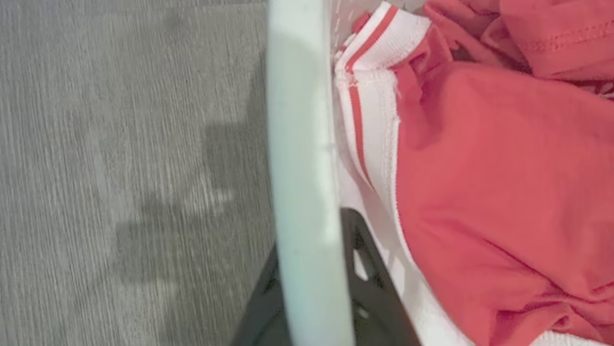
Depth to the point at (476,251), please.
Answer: 170 millimetres or so.
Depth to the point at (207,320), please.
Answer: 373 millimetres or so.
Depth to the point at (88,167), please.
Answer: 364 millimetres or so.
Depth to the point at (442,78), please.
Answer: 168 millimetres or so.
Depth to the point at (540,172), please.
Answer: 166 millimetres or so.
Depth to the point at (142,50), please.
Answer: 368 millimetres or so.
